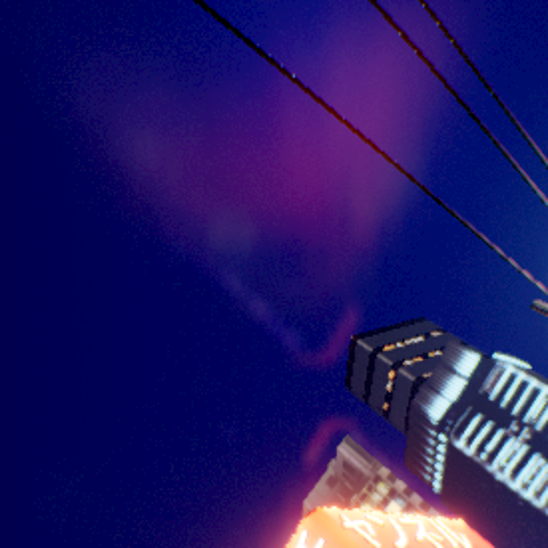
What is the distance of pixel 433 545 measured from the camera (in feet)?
110

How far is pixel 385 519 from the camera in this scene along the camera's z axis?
34.0 metres

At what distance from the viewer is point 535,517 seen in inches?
2838

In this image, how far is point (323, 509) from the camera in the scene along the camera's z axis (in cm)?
3127

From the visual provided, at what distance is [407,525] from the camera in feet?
114

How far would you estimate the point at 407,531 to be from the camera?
33.9 m

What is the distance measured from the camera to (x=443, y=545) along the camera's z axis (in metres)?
34.4

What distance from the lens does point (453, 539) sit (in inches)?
1428
